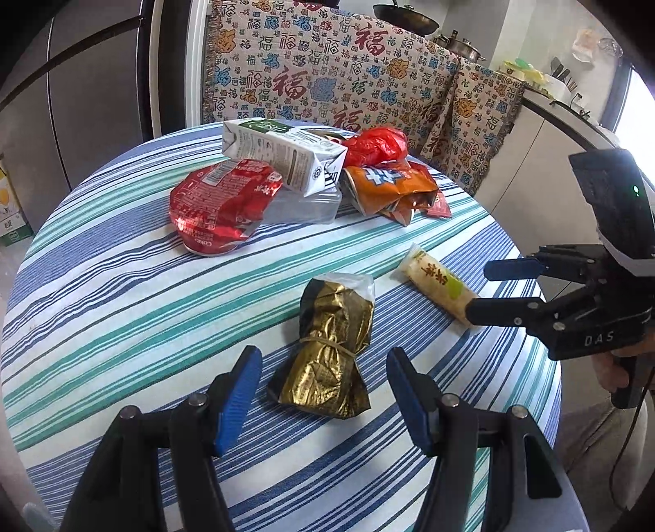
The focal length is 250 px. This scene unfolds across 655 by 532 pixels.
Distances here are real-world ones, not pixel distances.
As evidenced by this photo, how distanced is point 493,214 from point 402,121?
0.536 metres

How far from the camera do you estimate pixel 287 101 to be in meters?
0.712

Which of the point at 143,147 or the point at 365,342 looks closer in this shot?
the point at 365,342

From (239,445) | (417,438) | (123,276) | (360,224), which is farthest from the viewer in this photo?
(360,224)

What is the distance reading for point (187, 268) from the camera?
0.168 m

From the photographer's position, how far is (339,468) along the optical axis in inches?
4.24

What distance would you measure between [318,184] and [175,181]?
0.175 meters

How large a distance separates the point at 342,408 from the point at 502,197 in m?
0.986

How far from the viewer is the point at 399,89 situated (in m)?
0.733

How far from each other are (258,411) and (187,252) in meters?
0.132

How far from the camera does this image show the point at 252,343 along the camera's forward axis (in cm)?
14.5

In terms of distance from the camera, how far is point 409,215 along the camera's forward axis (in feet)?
0.803

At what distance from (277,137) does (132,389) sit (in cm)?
20.6

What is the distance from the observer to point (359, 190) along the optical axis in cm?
20.8

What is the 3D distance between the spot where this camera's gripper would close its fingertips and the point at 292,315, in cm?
4.0

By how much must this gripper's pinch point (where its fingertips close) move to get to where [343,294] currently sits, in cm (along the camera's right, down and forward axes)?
(1.1, -2.8, -0.1)

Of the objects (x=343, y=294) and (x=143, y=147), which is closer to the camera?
(x=343, y=294)

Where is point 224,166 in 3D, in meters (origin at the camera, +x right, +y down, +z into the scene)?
(-0.083, -0.097, 0.183)

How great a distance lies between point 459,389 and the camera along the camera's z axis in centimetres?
14.8

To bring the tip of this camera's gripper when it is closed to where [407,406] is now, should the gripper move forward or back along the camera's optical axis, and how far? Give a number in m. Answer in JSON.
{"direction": "back", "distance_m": 0.047}

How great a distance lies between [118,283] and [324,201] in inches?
7.26

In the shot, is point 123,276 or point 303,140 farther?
point 303,140

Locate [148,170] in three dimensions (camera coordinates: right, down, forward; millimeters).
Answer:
(-224, -143, 242)

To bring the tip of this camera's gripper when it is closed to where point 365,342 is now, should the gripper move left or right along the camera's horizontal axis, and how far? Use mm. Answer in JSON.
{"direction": "right", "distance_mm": 23}

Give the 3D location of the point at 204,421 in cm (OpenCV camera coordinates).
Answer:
(-3.8, 4.5, 6.5)

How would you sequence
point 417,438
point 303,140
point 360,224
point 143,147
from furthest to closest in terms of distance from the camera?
point 143,147 > point 360,224 > point 303,140 > point 417,438

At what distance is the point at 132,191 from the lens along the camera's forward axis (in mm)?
213
